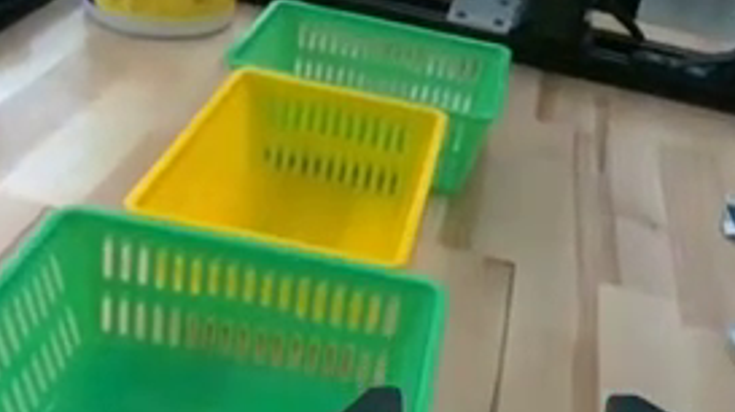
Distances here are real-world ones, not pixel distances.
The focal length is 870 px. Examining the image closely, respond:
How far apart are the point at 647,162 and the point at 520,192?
0.11 meters

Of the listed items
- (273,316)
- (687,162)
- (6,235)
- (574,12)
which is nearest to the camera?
(273,316)

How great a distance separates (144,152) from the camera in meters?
0.50

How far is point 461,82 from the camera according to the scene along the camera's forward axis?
567 mm

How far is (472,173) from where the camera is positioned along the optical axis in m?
0.53

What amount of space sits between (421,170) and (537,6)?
31.1 centimetres

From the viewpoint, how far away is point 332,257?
1.098 ft

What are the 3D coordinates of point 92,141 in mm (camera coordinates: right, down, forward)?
(-151, -35, 502)

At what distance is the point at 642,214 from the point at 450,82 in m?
0.15

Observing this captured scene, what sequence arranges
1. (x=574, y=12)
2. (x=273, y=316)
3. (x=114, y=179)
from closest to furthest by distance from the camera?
(x=273, y=316) < (x=114, y=179) < (x=574, y=12)

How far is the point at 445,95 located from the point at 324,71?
0.08m

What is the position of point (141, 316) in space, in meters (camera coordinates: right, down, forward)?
(-0.089, 0.044, 0.353)

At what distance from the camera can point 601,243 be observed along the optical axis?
48.1 cm

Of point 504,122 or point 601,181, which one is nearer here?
point 601,181

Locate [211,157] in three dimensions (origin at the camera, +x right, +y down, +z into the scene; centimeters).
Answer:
(-7.4, -2.3, 43.0)

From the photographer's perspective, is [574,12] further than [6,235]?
Yes

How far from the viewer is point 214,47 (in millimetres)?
634

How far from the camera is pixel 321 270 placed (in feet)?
1.09

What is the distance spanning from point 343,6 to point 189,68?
0.17 m

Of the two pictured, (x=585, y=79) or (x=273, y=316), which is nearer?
(x=273, y=316)

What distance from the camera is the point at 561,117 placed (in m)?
0.62

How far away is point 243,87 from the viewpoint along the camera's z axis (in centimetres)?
46.7

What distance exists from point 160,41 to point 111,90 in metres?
0.09
